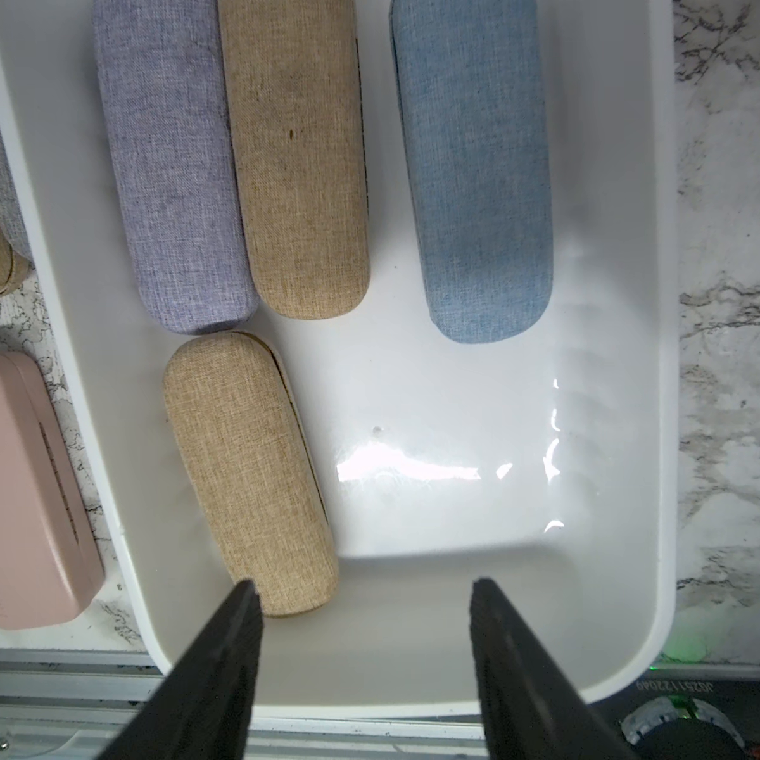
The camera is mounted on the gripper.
the lavender case at 173,178 relative offset (hand frame) (centimetres; count right and up and forward as positive)	-9.2, 7.4, 15.1
the light blue case at 473,171 offset from gripper (L/R) (centimetres; positive means right)	4.5
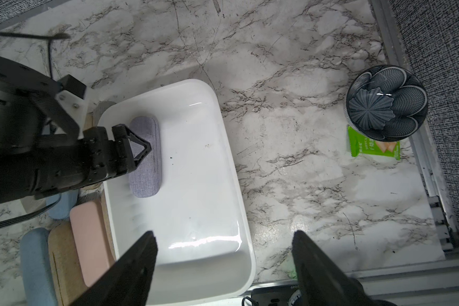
the dark patterned bowl at 386,102 relative offset (hand frame) (centimetres; count right and up and forward as positive)	28.7, 0.6, 25.6
the green packet at 373,147 offset from gripper (L/R) (centimetres; positive means right)	26.5
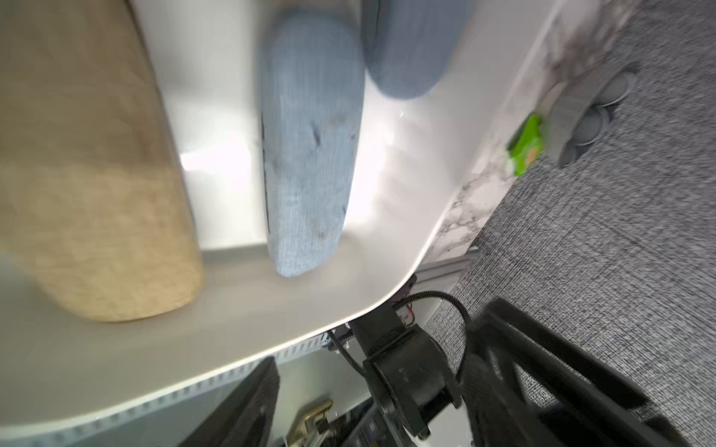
the light blue case at 310,154 relative offset (hand frame) (centimetres; positive means right and up and forward)	-3.1, 5.8, 8.1
